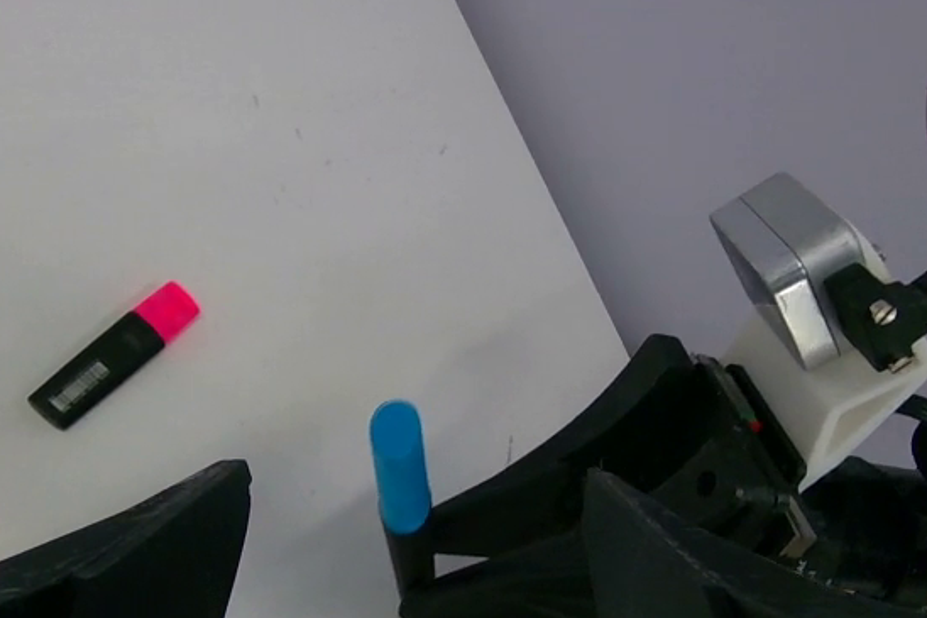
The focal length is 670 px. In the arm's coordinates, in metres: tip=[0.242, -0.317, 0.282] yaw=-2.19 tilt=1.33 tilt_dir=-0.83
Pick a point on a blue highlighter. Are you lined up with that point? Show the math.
Blue highlighter: pixel (398, 456)
Spot straight below the gripper: (100, 582)
Offset right in the image: about 0.019 m
Offset up in the image: about 0.018 m
Image right, in the arm's axes = (cos(yaw), sin(yaw)) = (cos(-2.19), sin(-2.19)) = (-0.580, -0.814)
Image up, in the arm's axes = (-sin(yaw), cos(yaw)) = (0.814, -0.580)
Move = offset right * image right + offset up * image up = 0.019 * (-0.580, -0.814) + 0.018 * (0.814, -0.580) = (0.004, -0.026) m
Target = tip + move = (0.242, -0.317) + (0.004, -0.026) = (0.246, -0.343) m
Length of the move = sqrt(0.004^2 + (-0.026)^2) = 0.026 m
Lined up (within 0.02 m)? 0.026 >= 0.02, so no
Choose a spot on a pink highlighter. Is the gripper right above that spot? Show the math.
Pink highlighter: pixel (117, 354)
Spot straight below the gripper: (100, 582)
Offset right in the image: about -0.017 m, ignoring height (the point only appears right of the landing spot because of the viewpoint)
Offset up in the image: about 0.117 m
Image right, in the arm's axes = (cos(yaw), sin(yaw)) = (cos(-2.19), sin(-2.19)) = (-0.580, -0.814)
Image up, in the arm's axes = (-sin(yaw), cos(yaw)) = (0.814, -0.580)
Move = offset right * image right + offset up * image up = -0.017 * (-0.580, -0.814) + 0.117 * (0.814, -0.580) = (0.105, -0.054) m
Target = tip + move = (0.242, -0.317) + (0.105, -0.054) = (0.347, -0.371) m
Length of the move = sqrt(0.105^2 + (-0.054)^2) = 0.118 m
Lined up (within 0.02 m)? 0.118 >= 0.02, so no
